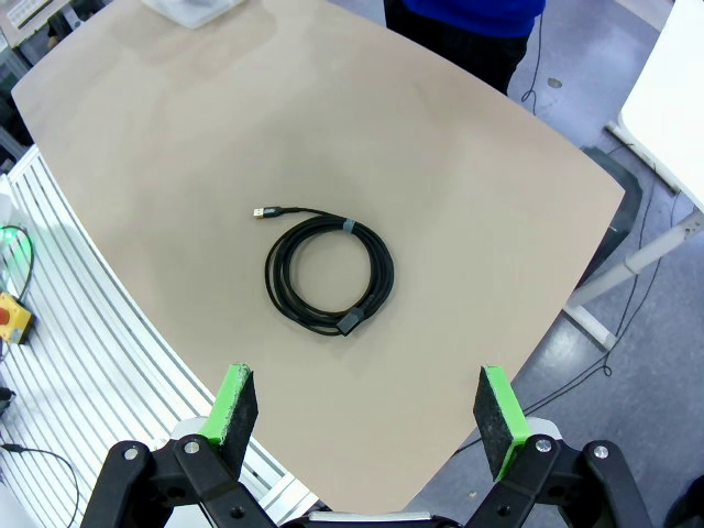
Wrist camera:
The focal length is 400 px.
the spot at <552, 62> camera depth ... 6ft
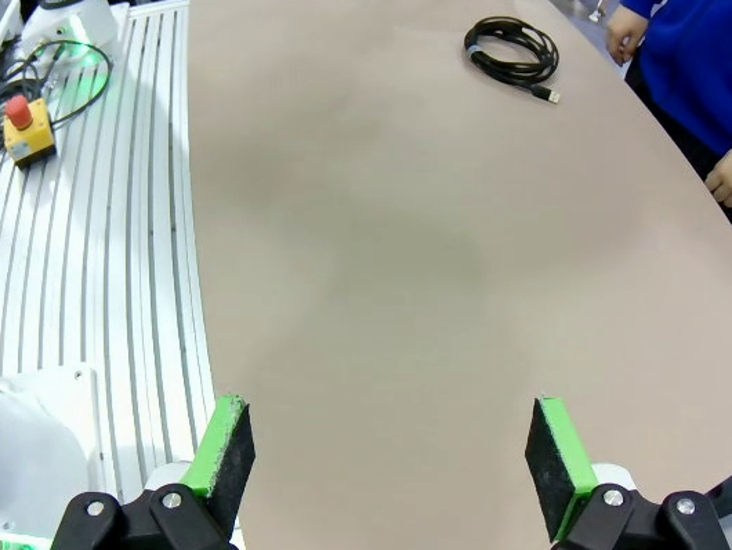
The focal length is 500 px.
the spot at <522, 462> camera depth ... 1ft
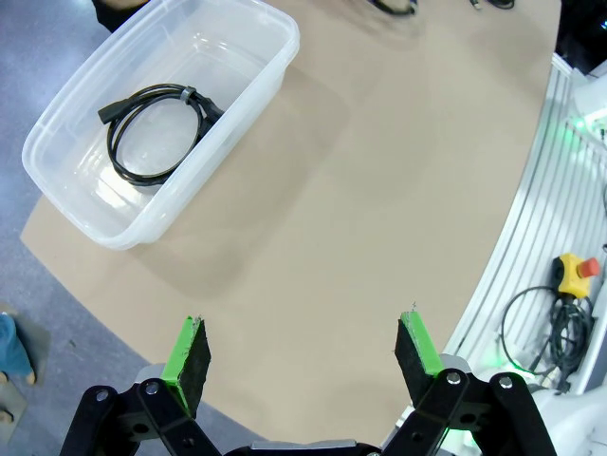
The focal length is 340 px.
the spot at <493, 290> camera depth ... 2ft
